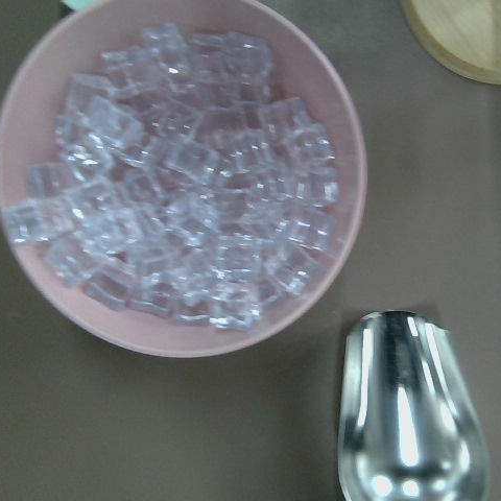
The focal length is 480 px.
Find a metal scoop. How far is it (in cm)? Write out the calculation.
Position in the image: (410, 440)
Endpoints: (341, 406), (472, 406)
Apparent size = 472 - 341 = 131 px
Actual size ≈ 9.4 cm
Depth = focal length · actual size / apparent size = 480 · 9.4 / 131 = 34.4 cm
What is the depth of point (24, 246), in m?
0.28
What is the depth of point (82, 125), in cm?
30.1
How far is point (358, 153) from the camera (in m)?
0.28
